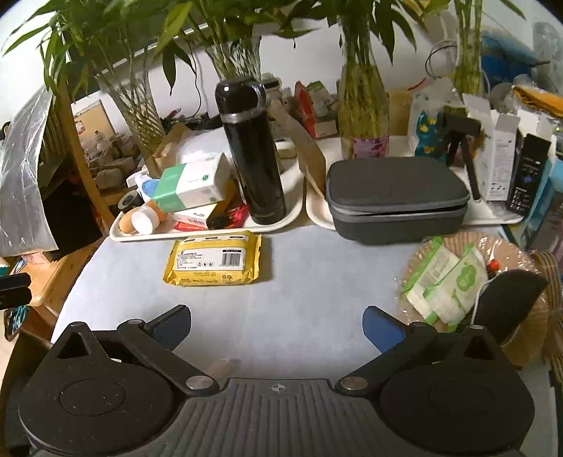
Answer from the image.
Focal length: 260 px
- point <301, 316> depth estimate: 32.4 centimeters
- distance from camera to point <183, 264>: 36.8 centimeters
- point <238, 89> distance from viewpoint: 28.6 centimeters
